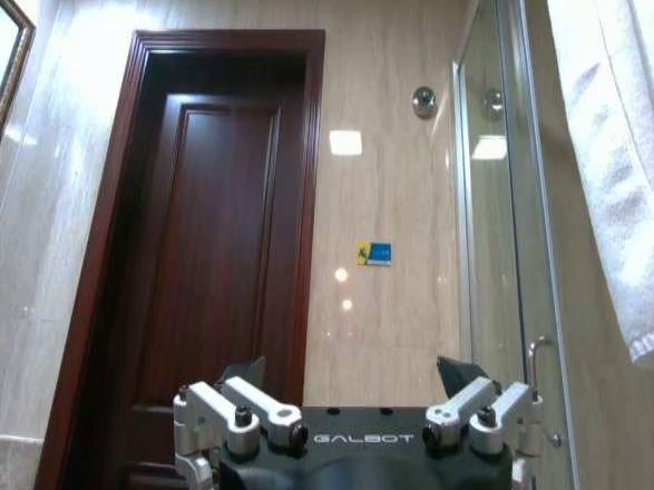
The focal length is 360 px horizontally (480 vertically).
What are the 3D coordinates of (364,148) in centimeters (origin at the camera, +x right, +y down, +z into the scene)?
(14.1, -26.7, 134.3)

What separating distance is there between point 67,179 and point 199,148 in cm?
49.2

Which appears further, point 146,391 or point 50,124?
point 50,124

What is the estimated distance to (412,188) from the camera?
4.229 ft

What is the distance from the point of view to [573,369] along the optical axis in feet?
2.212

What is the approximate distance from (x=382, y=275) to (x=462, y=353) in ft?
1.022

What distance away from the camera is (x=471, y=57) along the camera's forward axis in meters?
1.226

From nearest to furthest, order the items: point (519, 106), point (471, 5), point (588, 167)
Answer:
1. point (588, 167)
2. point (519, 106)
3. point (471, 5)

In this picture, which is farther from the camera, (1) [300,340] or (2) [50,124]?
(2) [50,124]

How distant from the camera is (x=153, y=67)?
1527mm

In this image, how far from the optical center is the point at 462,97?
1.309 m

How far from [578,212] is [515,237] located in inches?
5.12

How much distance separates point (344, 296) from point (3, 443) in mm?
1128

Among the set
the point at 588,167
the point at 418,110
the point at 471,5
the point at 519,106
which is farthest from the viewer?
the point at 418,110

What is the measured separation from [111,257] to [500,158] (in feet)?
4.276

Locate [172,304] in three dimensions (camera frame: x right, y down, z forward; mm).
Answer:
(-572, 165, 1353)

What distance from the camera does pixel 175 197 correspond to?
1459 millimetres

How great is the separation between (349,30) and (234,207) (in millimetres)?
707

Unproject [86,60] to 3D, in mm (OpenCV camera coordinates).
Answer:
(-996, -572, 1521)

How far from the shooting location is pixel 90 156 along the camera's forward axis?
1.412 metres

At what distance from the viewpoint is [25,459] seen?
44.95 inches

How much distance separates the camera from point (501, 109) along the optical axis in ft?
2.953
